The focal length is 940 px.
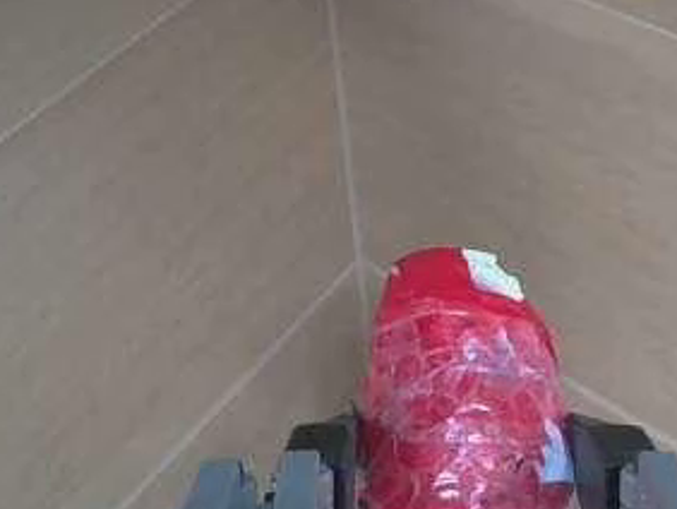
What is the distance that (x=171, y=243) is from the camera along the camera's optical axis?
11.56 inches

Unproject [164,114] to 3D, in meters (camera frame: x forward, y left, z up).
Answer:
(0.329, 0.059, 0.049)

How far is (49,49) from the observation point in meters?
0.360

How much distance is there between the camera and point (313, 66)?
33.4 cm

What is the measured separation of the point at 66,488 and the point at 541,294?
13.7 centimetres

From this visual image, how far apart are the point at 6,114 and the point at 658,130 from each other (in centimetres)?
22.6

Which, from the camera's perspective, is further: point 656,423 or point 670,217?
point 670,217

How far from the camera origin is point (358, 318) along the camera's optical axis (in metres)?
0.267

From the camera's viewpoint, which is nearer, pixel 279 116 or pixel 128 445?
pixel 128 445

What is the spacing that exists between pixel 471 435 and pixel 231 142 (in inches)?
6.48

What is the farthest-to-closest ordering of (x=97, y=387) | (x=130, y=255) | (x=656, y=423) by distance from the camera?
(x=130, y=255)
(x=97, y=387)
(x=656, y=423)

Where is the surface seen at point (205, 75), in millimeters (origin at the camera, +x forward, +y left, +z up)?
(339, 47, 64)

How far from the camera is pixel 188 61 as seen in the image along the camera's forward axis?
1.132 ft

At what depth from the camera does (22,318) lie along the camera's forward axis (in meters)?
0.285

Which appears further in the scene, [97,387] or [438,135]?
[438,135]

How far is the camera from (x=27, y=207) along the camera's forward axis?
31.2 centimetres

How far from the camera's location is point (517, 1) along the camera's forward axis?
340 millimetres

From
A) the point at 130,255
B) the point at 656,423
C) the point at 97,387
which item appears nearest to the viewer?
the point at 656,423

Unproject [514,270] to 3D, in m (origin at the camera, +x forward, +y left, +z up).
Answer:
(0.268, -0.051, -0.004)

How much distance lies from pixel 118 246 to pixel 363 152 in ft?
0.269

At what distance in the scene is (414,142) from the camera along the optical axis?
0.304 metres

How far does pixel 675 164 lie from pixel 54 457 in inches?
7.83

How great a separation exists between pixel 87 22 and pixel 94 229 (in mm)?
106
